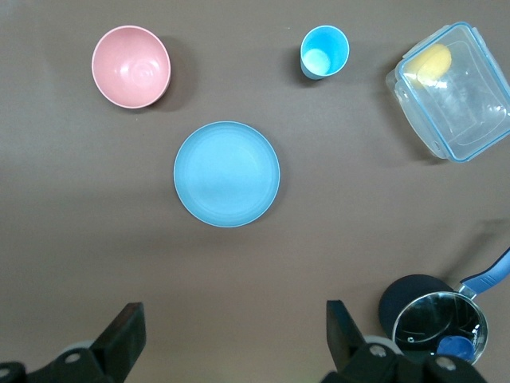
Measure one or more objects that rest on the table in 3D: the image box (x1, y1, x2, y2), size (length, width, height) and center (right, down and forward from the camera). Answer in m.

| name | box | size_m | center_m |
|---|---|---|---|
| blue cup | [300, 26, 350, 80] | [0.080, 0.074, 0.063] | [0.116, -0.232, 0.533] |
| pink bowl | [92, 26, 171, 109] | [0.131, 0.124, 0.052] | [-0.216, -0.219, 0.550] |

